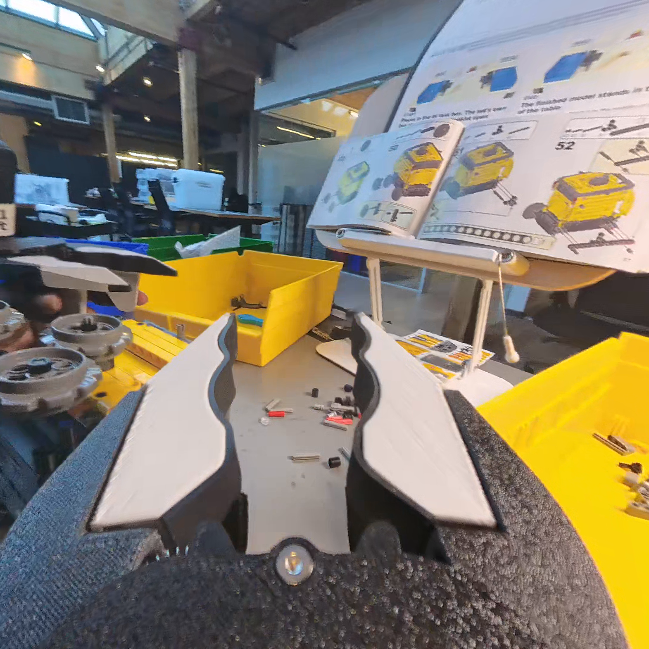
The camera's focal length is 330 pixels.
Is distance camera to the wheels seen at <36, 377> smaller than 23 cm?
yep

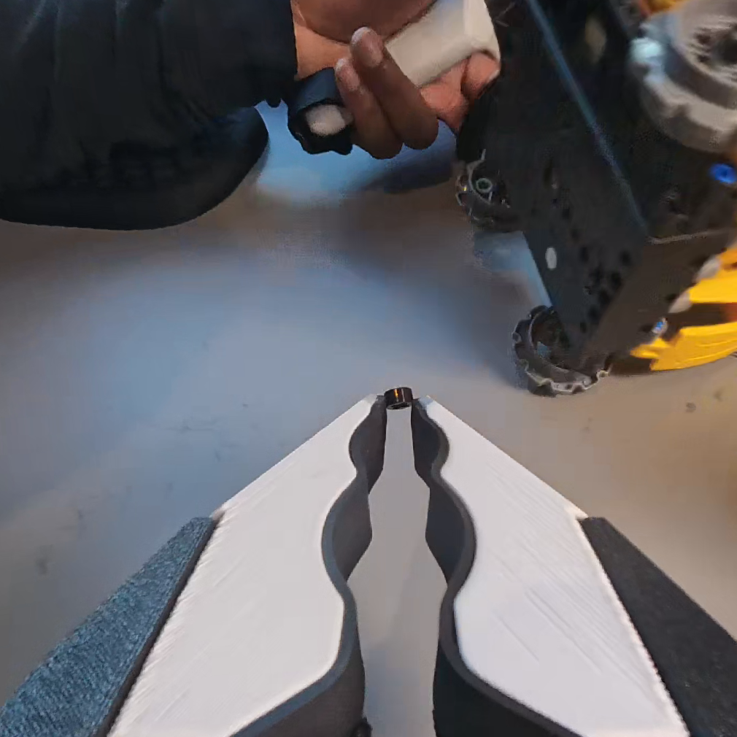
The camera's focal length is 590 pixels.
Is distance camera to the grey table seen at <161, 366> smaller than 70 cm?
yep

